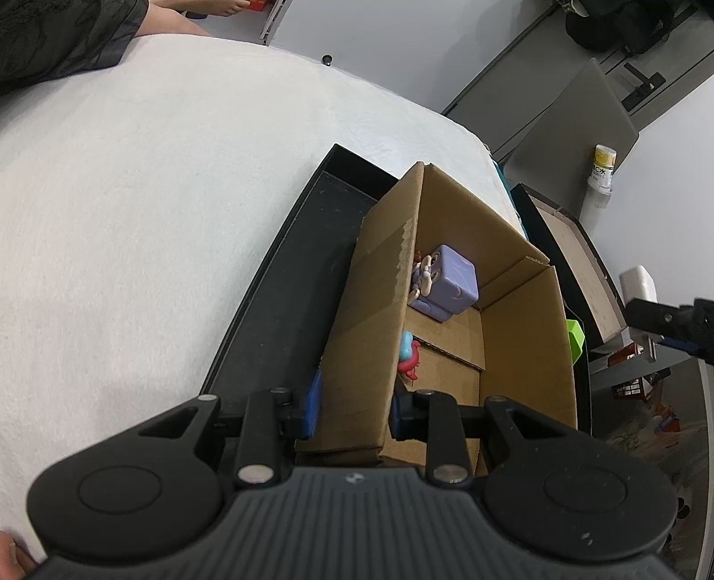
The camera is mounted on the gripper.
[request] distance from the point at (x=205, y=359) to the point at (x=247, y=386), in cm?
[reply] 3.0 centimetres
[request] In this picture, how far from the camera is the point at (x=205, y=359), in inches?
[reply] 7.2 inches
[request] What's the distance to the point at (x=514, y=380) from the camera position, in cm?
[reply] 24.4 centimetres
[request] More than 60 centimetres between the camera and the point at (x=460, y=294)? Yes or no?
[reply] no
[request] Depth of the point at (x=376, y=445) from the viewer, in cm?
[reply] 10.8 centimetres
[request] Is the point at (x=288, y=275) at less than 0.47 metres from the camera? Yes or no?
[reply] yes
